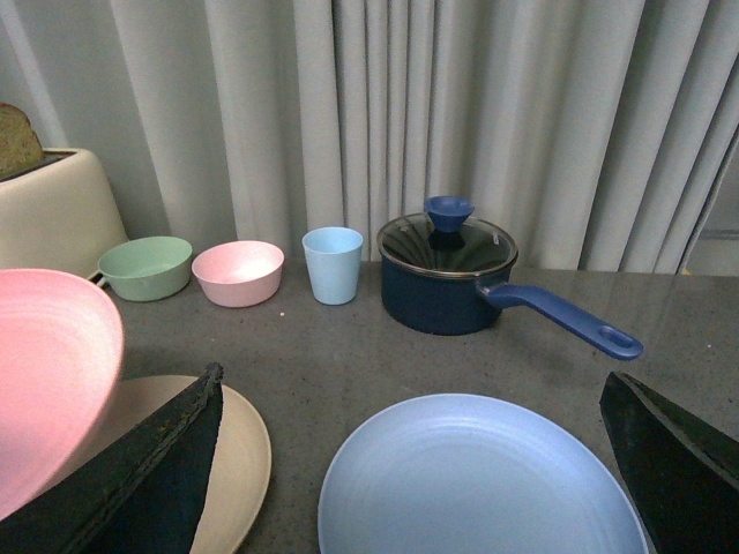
Q: in the photo, does the pink plate located at <60, 323> have to go down or up to get to the light blue plate located at <460, 473>?
A: down
Q: Please say whether the light blue plate located at <460, 473> appears left or right of the pink plate located at <60, 323> in the photo.
A: right
